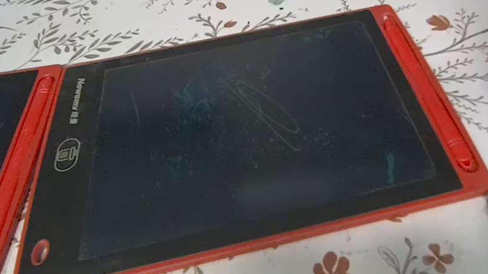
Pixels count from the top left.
Where along the depth axis is the red writing tablet at (228,145), counting from the camera (centimetres)?
Answer: 21.3
